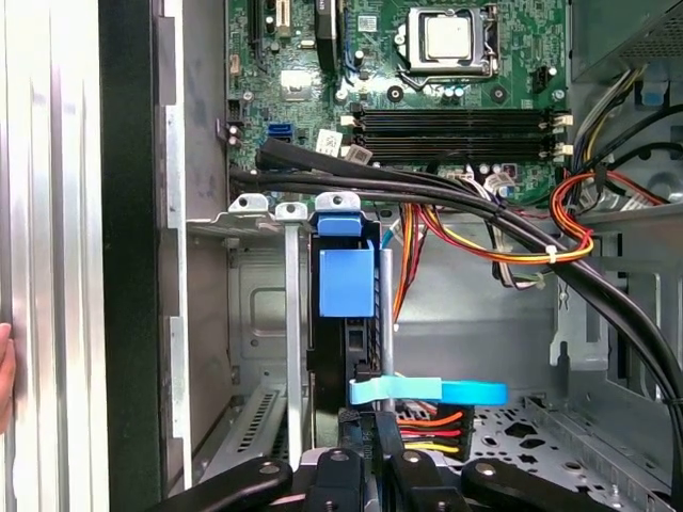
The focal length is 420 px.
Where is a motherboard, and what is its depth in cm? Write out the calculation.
Pixel: (413, 82)
Endpoints: (228, 101), (566, 101)
Apparent span = 566 − 228 = 338 px
Physical span ≈ 24.3 cm
Distance from the camera = focal length × physical span ÷ apparent span = 420 × 24.3 ÷ 338 = 30.2 cm
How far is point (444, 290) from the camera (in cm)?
32.1
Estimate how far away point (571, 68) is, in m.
0.31
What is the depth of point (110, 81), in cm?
14.4
